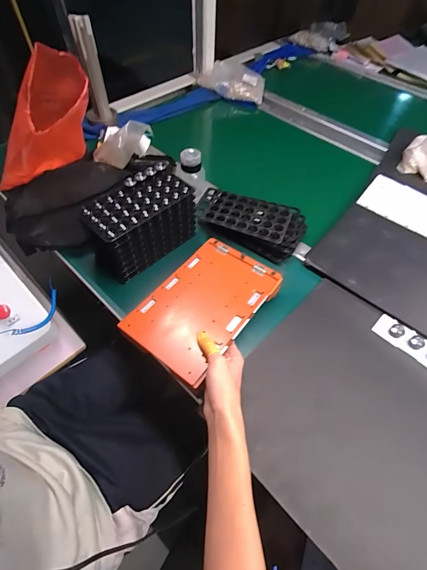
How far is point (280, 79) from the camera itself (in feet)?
3.928

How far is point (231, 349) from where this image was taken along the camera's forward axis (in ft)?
1.508

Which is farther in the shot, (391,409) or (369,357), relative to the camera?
(369,357)

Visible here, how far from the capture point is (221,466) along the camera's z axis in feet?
1.196

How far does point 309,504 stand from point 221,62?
4.081ft

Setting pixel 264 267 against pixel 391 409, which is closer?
pixel 391 409

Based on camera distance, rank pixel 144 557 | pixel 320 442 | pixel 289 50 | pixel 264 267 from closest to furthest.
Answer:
pixel 320 442, pixel 264 267, pixel 144 557, pixel 289 50

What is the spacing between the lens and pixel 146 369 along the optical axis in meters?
0.647

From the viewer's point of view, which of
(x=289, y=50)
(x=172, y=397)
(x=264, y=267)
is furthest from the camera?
(x=289, y=50)

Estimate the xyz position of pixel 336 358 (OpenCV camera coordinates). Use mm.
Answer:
(203, 122, 487)

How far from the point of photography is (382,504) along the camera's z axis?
1.188 ft

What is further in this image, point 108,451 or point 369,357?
point 108,451

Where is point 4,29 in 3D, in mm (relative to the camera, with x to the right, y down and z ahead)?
(-1022, -1249, 1427)

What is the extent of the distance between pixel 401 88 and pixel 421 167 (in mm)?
608

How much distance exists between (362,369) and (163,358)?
31.7 centimetres

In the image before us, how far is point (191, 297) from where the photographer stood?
511 mm

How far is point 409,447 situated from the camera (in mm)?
392

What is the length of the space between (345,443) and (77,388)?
501 millimetres

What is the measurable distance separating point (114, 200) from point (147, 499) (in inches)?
20.94

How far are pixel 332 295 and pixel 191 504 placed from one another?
1.634 ft

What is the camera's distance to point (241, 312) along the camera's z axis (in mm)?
488

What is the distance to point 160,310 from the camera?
495 millimetres

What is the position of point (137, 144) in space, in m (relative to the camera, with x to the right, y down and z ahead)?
(-0.190, -0.349, 0.725)
